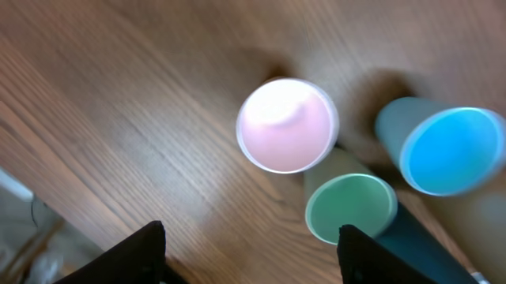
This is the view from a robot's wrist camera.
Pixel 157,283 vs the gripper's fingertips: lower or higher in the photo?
In the photo, pixel 157,283 appears lower than the gripper's fingertips.
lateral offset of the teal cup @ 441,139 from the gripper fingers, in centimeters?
Should be 16.9 cm right.
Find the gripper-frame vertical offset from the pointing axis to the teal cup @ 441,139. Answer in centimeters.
Go 2.6 cm down.
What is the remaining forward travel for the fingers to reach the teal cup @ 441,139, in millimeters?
Around 137 mm forward.
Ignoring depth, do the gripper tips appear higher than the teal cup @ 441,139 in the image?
No.
